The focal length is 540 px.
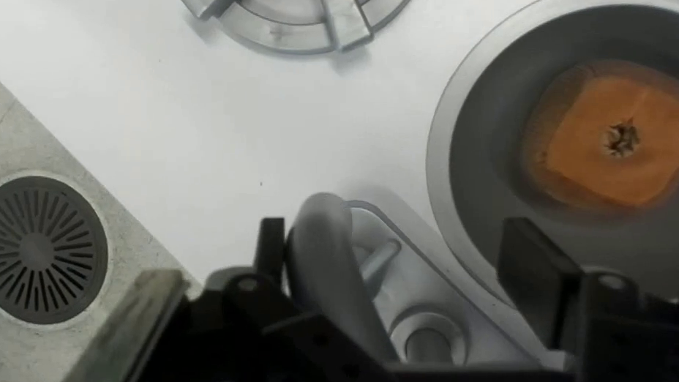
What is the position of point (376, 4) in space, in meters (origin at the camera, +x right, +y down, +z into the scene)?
(0.018, -0.093, 0.271)

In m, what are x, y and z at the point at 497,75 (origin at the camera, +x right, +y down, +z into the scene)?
(0.081, -0.059, 0.281)

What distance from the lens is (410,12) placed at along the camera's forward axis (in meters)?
0.277

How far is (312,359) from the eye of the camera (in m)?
0.088

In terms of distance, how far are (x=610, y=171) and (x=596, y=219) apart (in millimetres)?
29

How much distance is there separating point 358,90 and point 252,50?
61mm

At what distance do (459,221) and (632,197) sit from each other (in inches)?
3.50

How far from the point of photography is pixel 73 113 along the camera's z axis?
11.79 inches

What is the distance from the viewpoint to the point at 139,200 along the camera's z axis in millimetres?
301

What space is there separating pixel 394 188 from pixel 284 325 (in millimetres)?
198

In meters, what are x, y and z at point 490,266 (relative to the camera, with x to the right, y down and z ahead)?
(0.080, 0.040, 0.291)

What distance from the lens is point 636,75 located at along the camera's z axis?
27.8cm

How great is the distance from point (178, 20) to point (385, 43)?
0.113 meters

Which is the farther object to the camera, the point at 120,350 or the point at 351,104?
the point at 351,104

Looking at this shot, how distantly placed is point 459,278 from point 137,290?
0.217 metres

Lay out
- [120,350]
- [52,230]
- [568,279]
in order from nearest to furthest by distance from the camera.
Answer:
1. [120,350]
2. [568,279]
3. [52,230]

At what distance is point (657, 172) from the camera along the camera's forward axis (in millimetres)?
281

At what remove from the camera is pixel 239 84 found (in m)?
0.290

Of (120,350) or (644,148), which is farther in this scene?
(644,148)

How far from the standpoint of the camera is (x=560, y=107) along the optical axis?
28.6cm

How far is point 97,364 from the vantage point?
91mm

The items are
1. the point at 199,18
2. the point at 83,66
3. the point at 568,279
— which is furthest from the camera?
the point at 83,66

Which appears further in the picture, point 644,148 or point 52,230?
point 52,230
